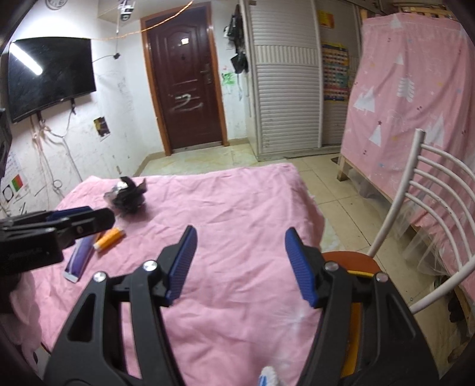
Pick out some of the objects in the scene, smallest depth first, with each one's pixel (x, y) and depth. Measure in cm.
- black bag: [239, 62]; 139.1 cm
- white louvered wardrobe: [283, 85]; 154.6 cm
- dark red door: [183, 69]; 186.7 cm

